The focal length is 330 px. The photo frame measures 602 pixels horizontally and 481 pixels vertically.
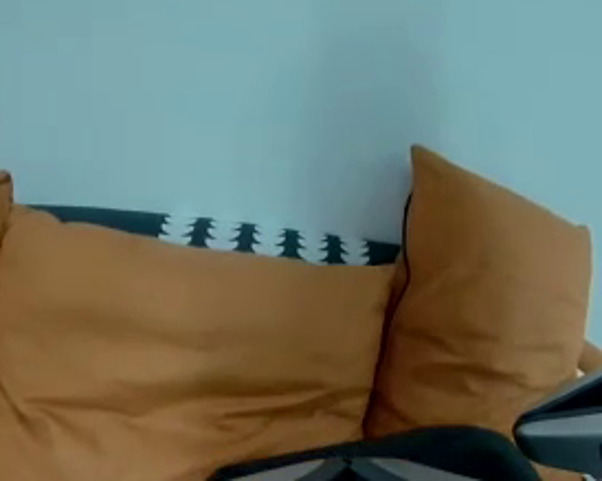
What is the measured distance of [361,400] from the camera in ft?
1.225

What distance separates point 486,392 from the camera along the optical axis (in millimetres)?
337

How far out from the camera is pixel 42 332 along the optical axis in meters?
0.307

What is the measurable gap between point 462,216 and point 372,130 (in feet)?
0.618

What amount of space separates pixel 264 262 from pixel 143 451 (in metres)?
0.243

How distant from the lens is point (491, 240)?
1.274 ft

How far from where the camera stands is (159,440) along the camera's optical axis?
288mm

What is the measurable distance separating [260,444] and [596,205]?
779 millimetres

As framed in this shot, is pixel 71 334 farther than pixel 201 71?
No

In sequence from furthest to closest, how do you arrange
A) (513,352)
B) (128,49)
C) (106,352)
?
(128,49), (513,352), (106,352)

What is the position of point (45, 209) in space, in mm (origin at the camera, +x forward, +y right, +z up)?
(458, -391, 59)

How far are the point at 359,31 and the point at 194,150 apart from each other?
291 mm

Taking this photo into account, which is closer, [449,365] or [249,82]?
[449,365]

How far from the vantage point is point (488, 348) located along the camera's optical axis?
351 millimetres

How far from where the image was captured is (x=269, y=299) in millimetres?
358

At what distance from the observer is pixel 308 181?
50.2 cm

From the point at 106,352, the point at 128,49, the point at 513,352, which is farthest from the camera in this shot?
the point at 128,49

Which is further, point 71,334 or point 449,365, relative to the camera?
point 449,365

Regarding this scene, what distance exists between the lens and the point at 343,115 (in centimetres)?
48.4

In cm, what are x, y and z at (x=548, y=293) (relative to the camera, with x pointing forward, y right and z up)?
(38.0, 33.9, -6.2)

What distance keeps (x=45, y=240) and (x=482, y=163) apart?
638 mm

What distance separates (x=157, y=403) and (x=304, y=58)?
474 mm

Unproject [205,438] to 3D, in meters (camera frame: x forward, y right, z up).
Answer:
(0.300, -0.104, -0.199)
